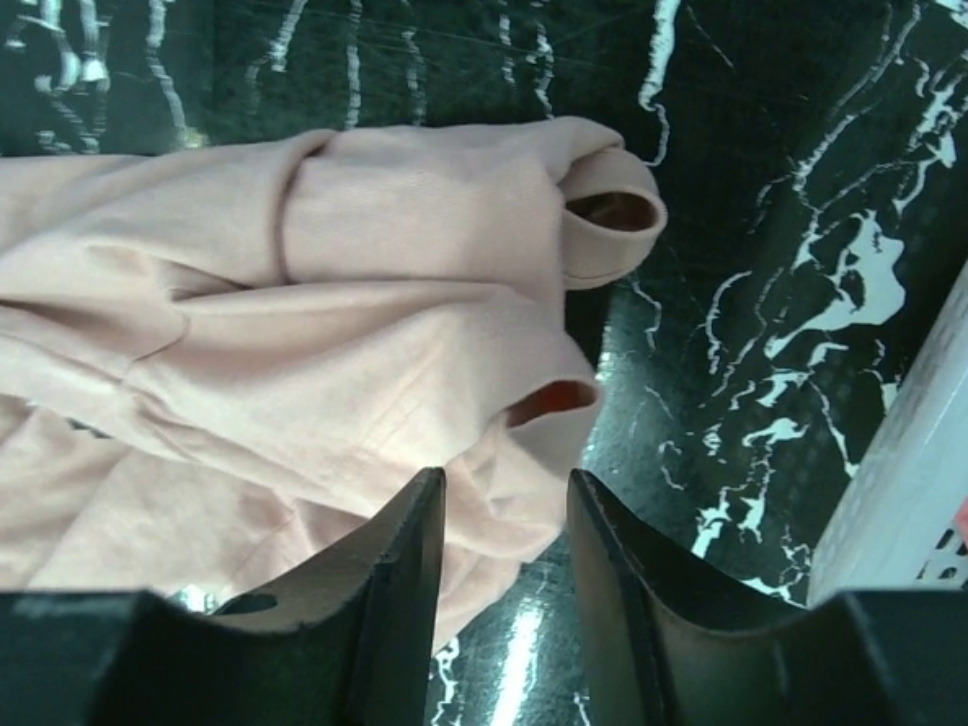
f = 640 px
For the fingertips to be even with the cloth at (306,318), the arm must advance 2.7 inches.
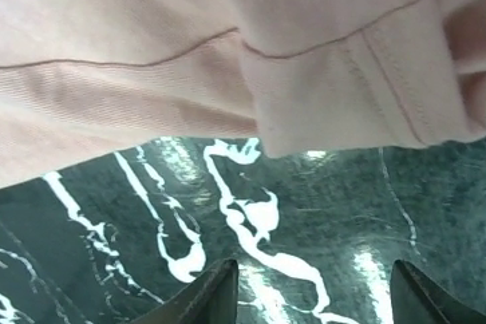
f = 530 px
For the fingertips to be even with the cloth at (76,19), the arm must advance 1.2 inches.
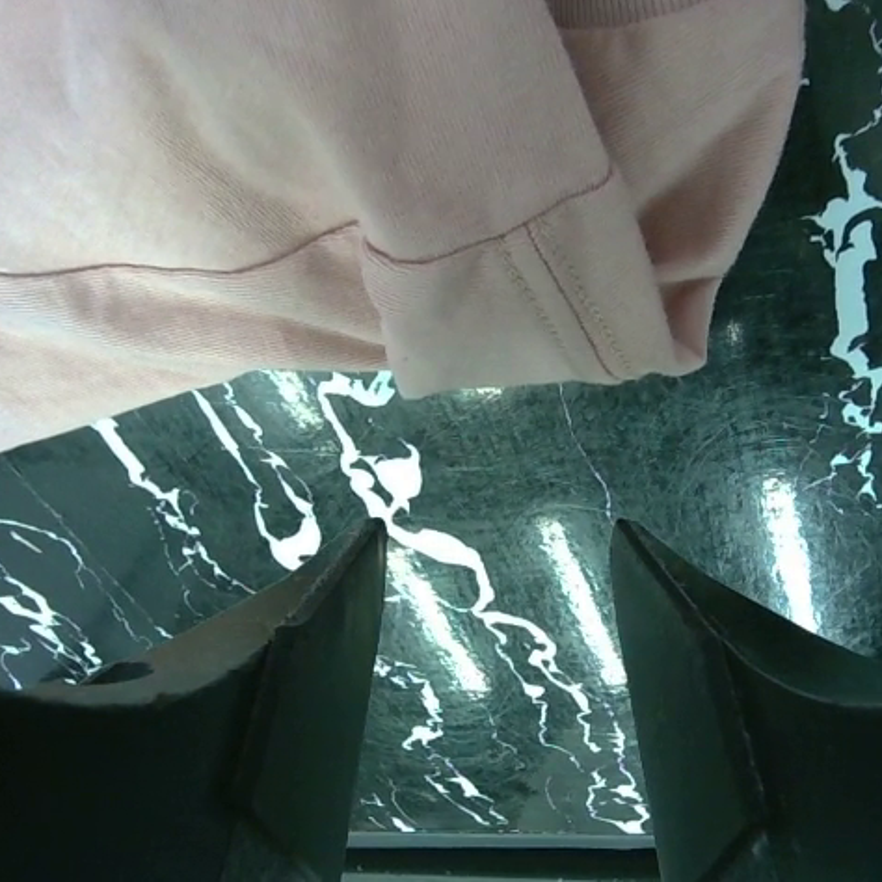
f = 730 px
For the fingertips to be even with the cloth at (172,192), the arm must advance 1.1 inches.
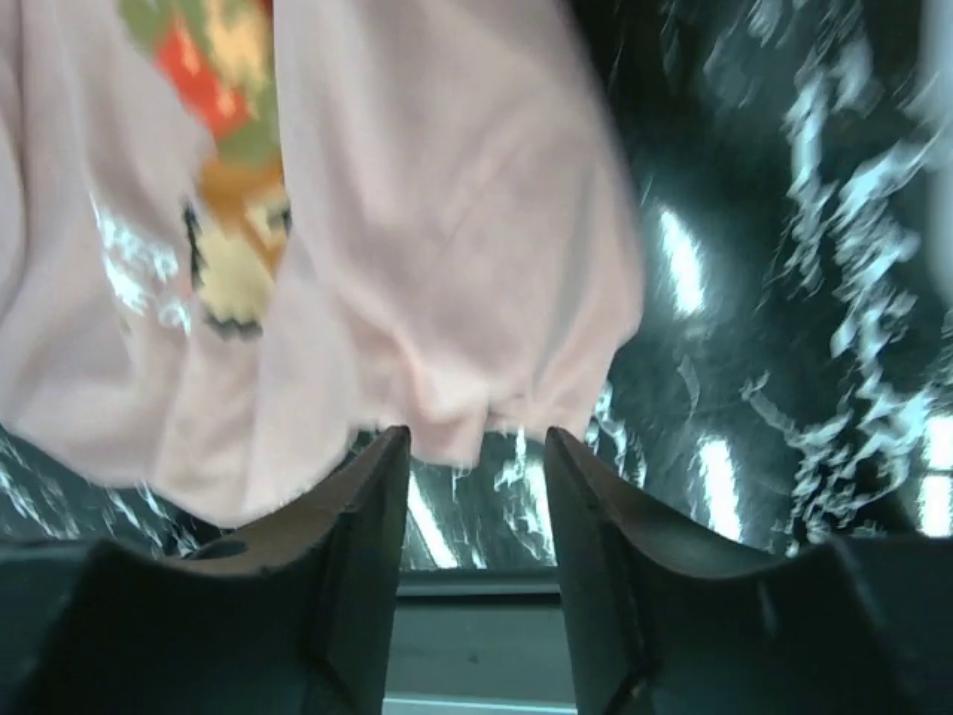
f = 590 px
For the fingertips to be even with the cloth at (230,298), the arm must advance 5.3 inches.
